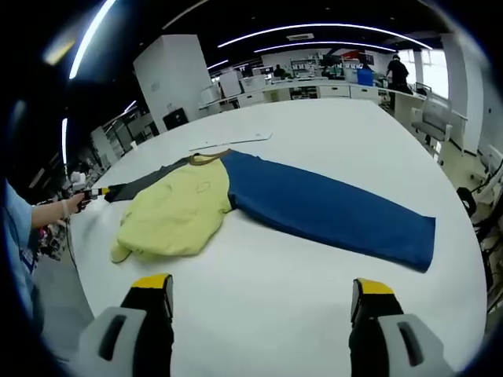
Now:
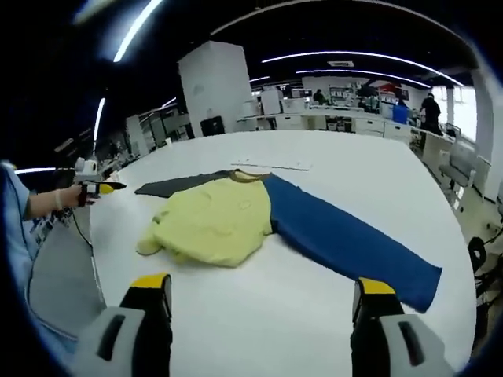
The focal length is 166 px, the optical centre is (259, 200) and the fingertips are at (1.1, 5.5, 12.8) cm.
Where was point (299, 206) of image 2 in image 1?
[258, 175]
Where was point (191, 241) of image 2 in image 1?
[153, 236]
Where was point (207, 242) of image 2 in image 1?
[167, 233]
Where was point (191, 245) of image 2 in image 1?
[152, 240]
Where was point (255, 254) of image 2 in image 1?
[216, 235]
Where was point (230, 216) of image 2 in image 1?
[189, 201]
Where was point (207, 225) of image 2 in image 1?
[167, 217]
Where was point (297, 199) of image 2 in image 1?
[256, 169]
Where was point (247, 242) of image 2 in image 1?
[207, 224]
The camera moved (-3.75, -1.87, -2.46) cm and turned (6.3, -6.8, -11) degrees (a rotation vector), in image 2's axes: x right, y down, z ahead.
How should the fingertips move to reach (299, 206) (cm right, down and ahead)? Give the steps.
In image 1: (258, 175)
Lens distortion: small
With the camera's turn undone = (258, 175) rotated by (-6.3, 6.8, 11) degrees = (281, 195)
Shift in x = 281 − 299 = -18 px
Pixels from centre = 281 − 259 = 22 px
Depth = (focal length × move right − pixels from centre × move ahead) / shift = (166 × (-3.75) − 22 × (-2.46)) / (-18) = (-622.5 − (-54.12)) / (-18) = -568.38 / (-18) = 31.6 cm
Right of the camera = (x − centre x) × depth / focal length = (299 − 259) × 31.6 / 166 = 7.6 cm
Down from the camera = (y − centre y) × depth / focal length = (206 − 200) × 31.6 / 166 = 1.1 cm
From the fingertips = (right, down, depth) − fingertips = (7.6, 1.1, 31.6) − (1.1, 5.5, 12.8) = (6.5, -4.4, 18.8) cm
Between the fingers? no
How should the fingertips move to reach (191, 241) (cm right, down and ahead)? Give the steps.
In image 1: (153, 236)
Lens distortion: too large to triangulate
Estimated depth ≈ 24.1 cm
Right of the camera ≈ -10.7 cm
Down from the camera ≈ 6.4 cm
From the fingertips = (right, down, depth) − fingertips = (-10.7, 6.4, 24.1) − (1.1, 5.5, 12.8) = (-11.8, 0.9, 11.3) cm
Between the fingers? no
